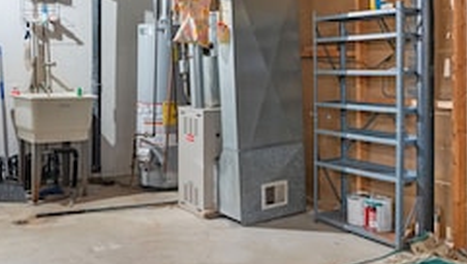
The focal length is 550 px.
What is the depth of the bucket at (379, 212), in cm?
430.5
